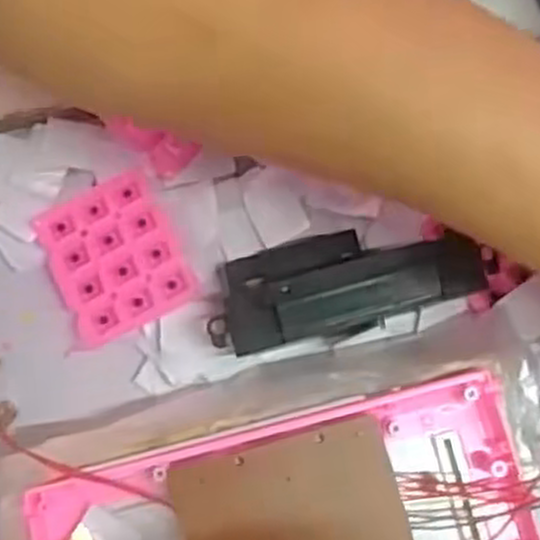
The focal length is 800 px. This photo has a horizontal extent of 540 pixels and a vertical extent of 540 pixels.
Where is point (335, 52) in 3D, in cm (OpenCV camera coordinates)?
(1.6, -5.5, 19.7)

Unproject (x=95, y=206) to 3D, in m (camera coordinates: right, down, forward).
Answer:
(-0.071, -0.026, 0.324)

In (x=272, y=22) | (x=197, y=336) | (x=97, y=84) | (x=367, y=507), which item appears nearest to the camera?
(x=272, y=22)

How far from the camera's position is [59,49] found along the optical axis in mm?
214

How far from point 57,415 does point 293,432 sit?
0.321 ft

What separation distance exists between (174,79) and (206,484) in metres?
0.138

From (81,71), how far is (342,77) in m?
0.073

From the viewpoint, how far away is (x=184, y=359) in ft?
1.040

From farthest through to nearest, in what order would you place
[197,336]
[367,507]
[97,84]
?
[197,336] > [367,507] > [97,84]

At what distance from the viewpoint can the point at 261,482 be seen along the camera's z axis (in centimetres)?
27.7

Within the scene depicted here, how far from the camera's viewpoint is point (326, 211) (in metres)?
0.323

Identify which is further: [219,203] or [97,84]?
[219,203]

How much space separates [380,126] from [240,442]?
0.126 metres

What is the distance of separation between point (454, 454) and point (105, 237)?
155 millimetres

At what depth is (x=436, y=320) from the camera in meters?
0.317

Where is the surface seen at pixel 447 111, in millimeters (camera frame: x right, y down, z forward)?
(45, -40, 202)

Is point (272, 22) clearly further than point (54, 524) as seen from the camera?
No

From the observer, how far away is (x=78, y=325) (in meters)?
0.320

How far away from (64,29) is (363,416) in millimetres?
160

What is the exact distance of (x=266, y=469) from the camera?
27.8 centimetres

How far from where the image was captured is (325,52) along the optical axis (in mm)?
198

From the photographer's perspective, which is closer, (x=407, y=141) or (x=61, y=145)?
(x=407, y=141)

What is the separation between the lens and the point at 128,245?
0.321m
